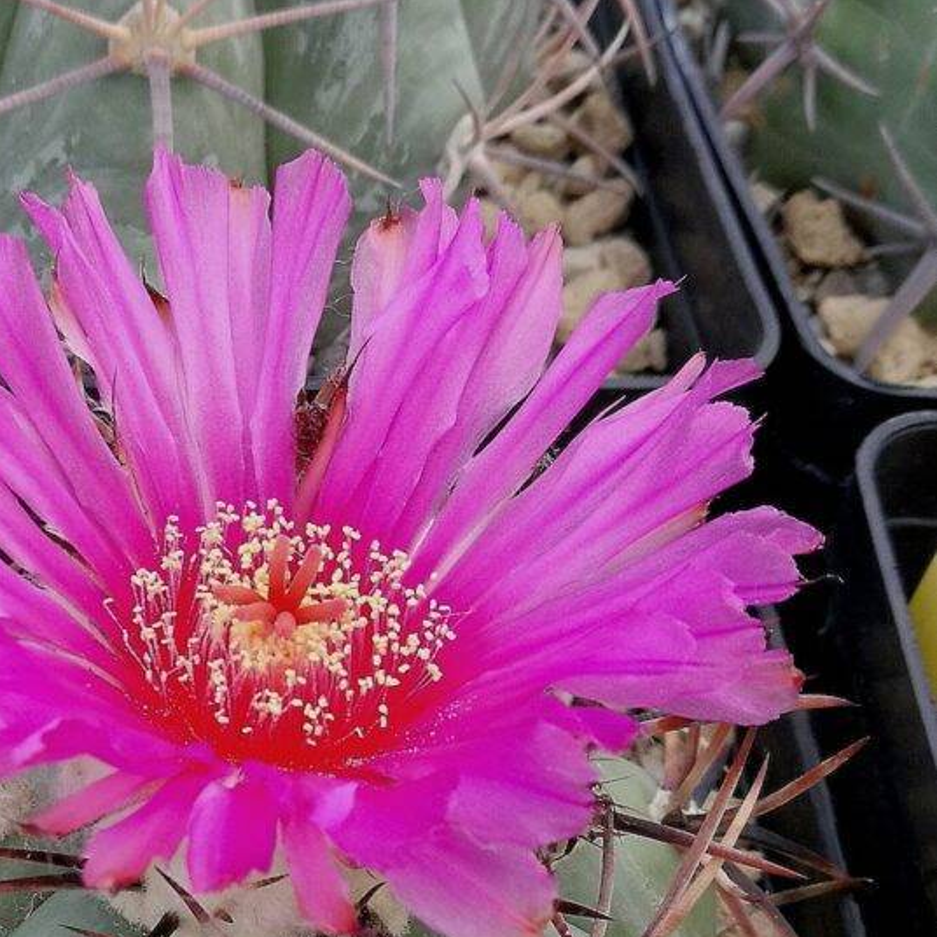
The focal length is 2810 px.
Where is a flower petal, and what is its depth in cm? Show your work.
Pixel: (245, 308)
Endpoints: (242, 504), (245, 186)
Size in the image = sqrt((245 - 242)^2 + (504 - 186)^2) = 318 px
Actual size: about 2.3 cm
Depth = focal length * actual size / size in the image = 2810 * 2.3 / 318 = 20.3 cm
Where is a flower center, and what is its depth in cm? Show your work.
Pixel: (284, 638)
Endpoints: (133, 607), (437, 672)
Size in the image = sqrt((437 - 133)^2 + (672 - 607)^2) = 311 px
Actual size: about 2.3 cm
Depth = focal length * actual size / size in the image = 2810 * 2.3 / 311 = 20.8 cm
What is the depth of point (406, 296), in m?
0.203
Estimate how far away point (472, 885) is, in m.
0.173
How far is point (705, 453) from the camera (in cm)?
19.4
